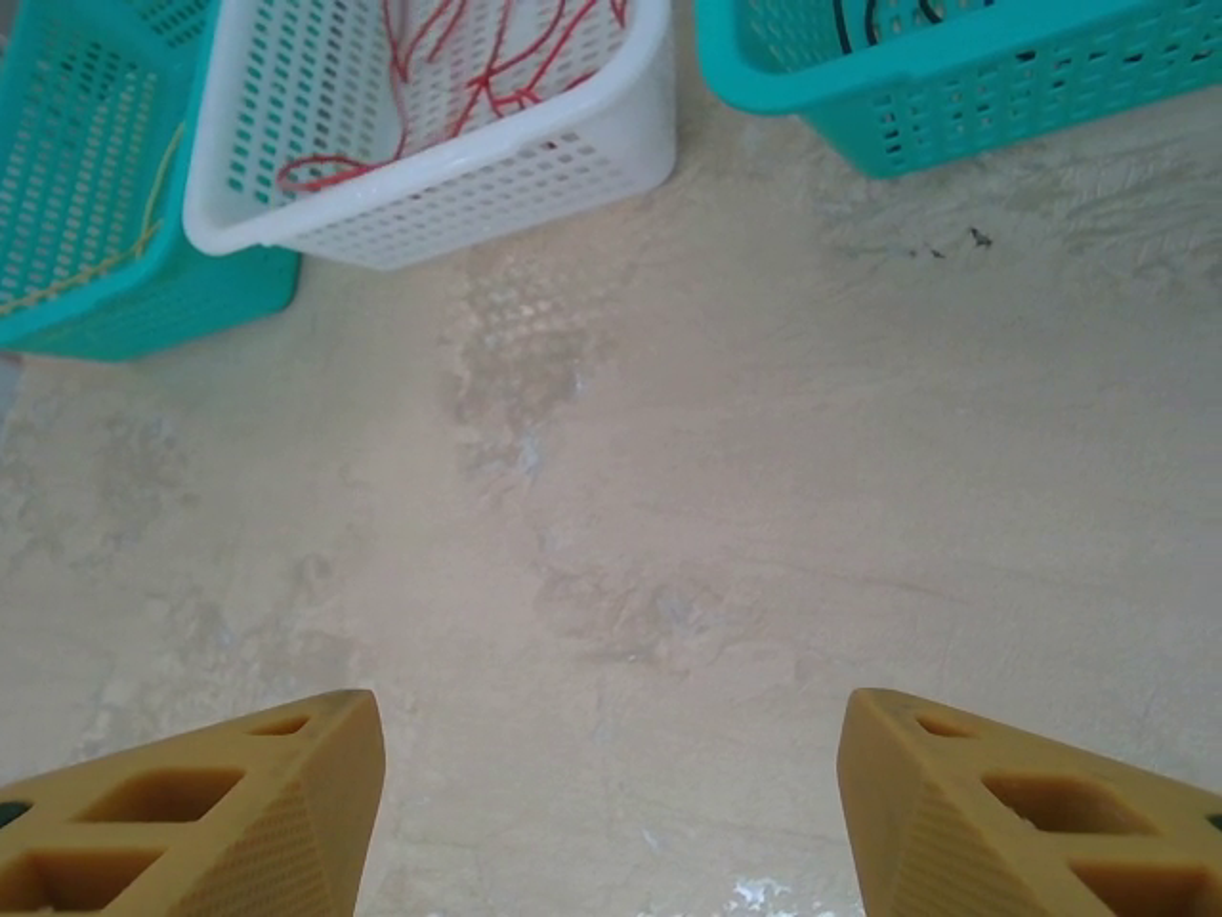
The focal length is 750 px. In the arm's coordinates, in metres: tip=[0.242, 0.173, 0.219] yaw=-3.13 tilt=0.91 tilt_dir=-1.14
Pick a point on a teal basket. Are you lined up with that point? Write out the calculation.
Teal basket: pixel (909, 85)
Going straight down, the gripper lands at: (885, 720)
Gap right in the image ~ 0.044 m
Gap up in the image ~ 0.175 m
Image right, in the arm's axes = (cos(yaw), sin(yaw)) = (cos(-3.13), sin(-3.13)) = (-1.000, -0.012)
Image up, in the arm's axes = (-sin(yaw), cos(yaw)) = (0.012, -1.000)
Move = gap right * image right + gap up * image up = 0.044 * (-1.000, -0.012) + 0.175 * (0.012, -1.000) = (-0.042, -0.176) m
Goal = tip + move = (0.242, 0.173) + (-0.042, -0.176) = (0.200, -0.003) m
Distance to move = sqrt((-0.042)**2 + (-0.176)**2) = 0.181 m
Lined up (within 0.02 m)? 0.181 >= 0.02, so no
